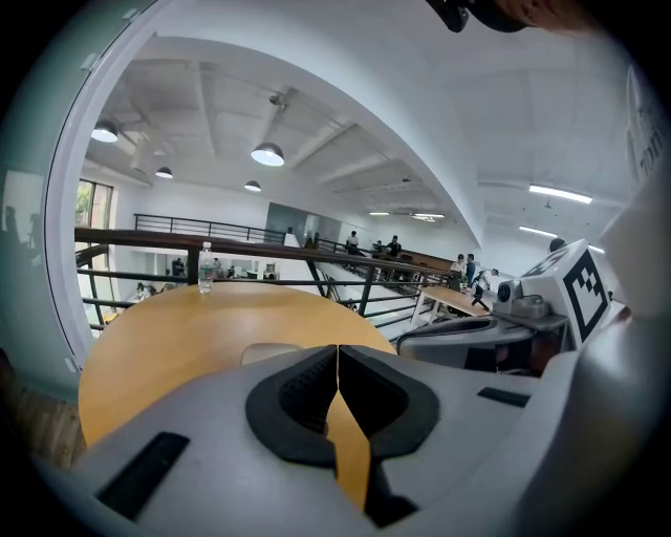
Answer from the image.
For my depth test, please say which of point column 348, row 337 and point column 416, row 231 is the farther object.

point column 416, row 231

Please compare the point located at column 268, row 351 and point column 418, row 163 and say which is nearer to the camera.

the point located at column 268, row 351

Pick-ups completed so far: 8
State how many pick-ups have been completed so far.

8 pick-ups

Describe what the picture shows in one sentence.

A wide-angle view past a grey and black gripper shows a round wooden table with a clear bottle on it, beside a dark railing in a bright white indoor space with people in the background.

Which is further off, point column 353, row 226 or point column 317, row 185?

point column 353, row 226

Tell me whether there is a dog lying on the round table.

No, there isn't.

